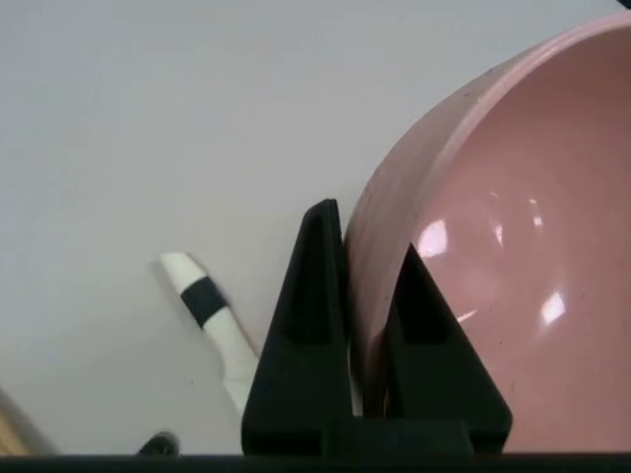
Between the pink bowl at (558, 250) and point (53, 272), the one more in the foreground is the pink bowl at (558, 250).
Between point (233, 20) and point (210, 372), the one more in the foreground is point (210, 372).
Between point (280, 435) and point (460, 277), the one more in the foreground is point (280, 435).
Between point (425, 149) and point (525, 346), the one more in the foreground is point (425, 149).
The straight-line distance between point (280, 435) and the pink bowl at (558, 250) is 14 centimetres.
